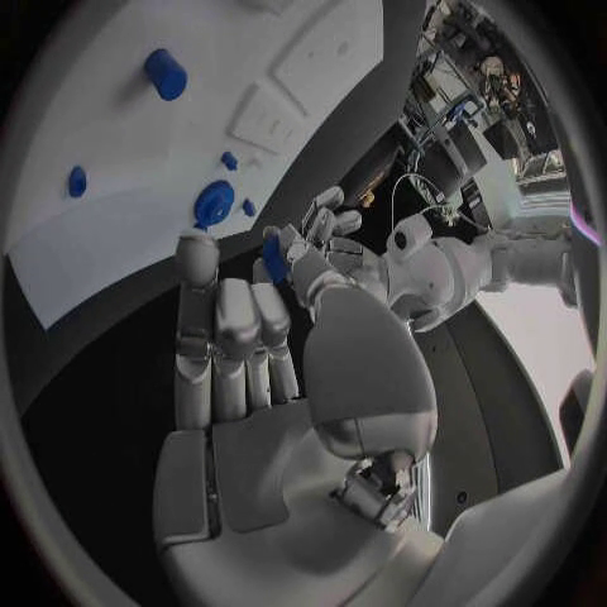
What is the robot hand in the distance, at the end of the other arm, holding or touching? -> A small blue object
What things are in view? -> In view are two grey robot hands, a robot arm, several blue parts, a white work surface and some equipment in the background.
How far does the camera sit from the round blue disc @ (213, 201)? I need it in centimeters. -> 18.3 cm
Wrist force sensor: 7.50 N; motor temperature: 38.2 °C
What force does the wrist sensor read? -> 7.50 N
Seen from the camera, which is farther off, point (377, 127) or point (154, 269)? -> point (377, 127)
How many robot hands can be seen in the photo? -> There are two robot hands in the photo.
